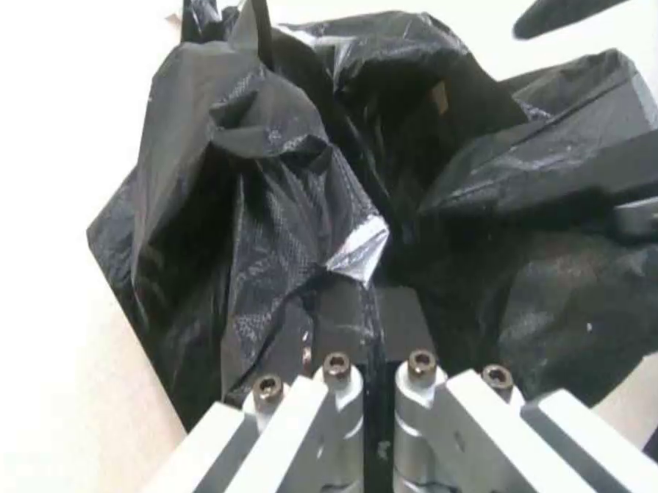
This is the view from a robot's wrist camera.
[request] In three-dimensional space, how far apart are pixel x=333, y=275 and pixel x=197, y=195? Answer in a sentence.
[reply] The distance is about 0.043 meters.
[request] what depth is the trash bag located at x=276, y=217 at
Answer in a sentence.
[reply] The camera is 0.093 meters from the trash bag located at x=276, y=217.
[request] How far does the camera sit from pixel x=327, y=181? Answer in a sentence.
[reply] The camera is 0.099 meters from pixel x=327, y=181.
